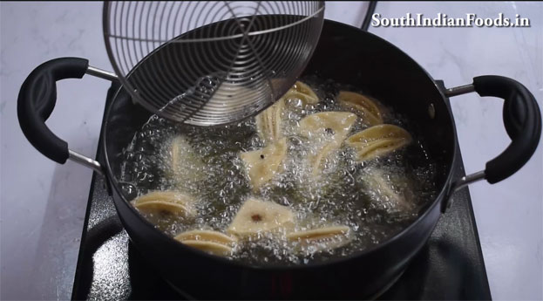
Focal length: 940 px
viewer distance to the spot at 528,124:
64.3 centimeters
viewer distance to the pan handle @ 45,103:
66.3 centimeters
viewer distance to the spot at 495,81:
69.1 centimeters
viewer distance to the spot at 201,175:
72.8 centimeters
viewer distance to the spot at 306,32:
69.7 centimeters
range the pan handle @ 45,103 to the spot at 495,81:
32.7 centimeters
